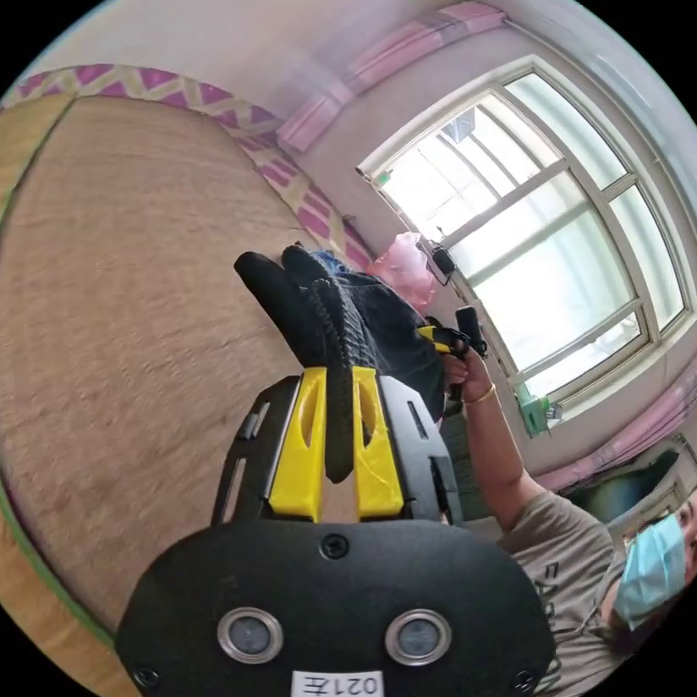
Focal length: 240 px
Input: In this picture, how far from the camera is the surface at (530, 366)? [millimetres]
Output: Maybe 1772 millimetres.
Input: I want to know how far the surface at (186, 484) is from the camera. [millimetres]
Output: About 291 millimetres from the camera.
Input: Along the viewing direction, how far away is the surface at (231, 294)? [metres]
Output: Depth: 0.606 metres.
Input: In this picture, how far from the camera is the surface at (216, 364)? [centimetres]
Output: 46.5 centimetres.
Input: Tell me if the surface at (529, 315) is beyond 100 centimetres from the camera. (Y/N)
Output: Y
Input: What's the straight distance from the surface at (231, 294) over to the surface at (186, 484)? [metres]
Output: 0.488 metres
